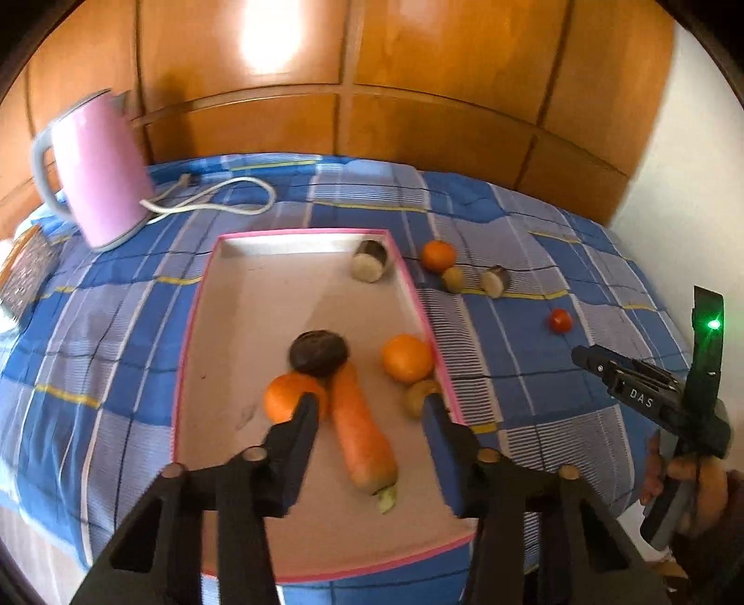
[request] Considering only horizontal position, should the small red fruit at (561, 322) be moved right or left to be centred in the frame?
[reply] Left
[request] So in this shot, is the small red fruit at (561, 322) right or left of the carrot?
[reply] Right
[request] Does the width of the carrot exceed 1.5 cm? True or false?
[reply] True
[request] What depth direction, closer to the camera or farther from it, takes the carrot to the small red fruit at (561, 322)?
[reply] Farther
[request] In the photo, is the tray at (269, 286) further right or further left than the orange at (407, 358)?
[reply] Left
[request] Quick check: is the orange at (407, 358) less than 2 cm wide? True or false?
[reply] False
